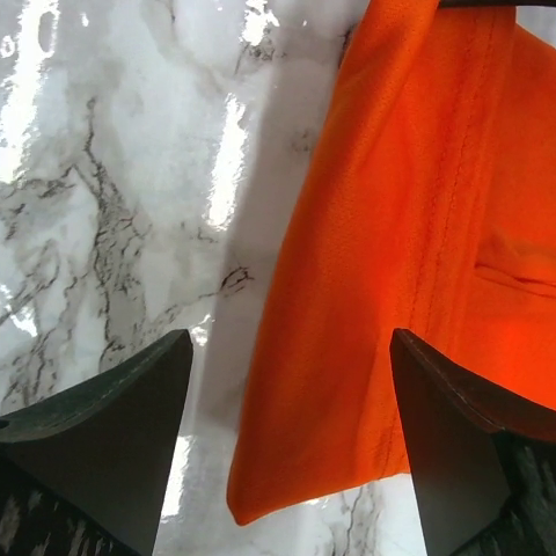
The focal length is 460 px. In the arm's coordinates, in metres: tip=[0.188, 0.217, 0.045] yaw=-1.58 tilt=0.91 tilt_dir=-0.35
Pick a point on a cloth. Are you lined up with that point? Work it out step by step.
Cloth: pixel (481, 147)
Going straight down, the gripper lands at: (289, 340)
Offset right in the image ≈ 0.073 m
Offset up in the image ≈ 0.067 m
Image right, in the arm's axes = (cos(yaw), sin(yaw)) = (cos(-1.58), sin(-1.58)) = (-0.009, -1.000)
Image up, in the arm's axes = (-sin(yaw), cos(yaw)) = (1.000, -0.009)
Move = offset right × image right + offset up × image up = 0.073 × (-0.009, -1.000) + 0.067 × (1.000, -0.009) = (0.066, -0.074) m
New position = tip + move = (0.188, 0.217) + (0.066, -0.074) = (0.254, 0.143) m
Length of the move = √(0.066² + (-0.074)²) = 0.099 m
Lined up (within 0.02 m)? 0.099 ≥ 0.02, so no
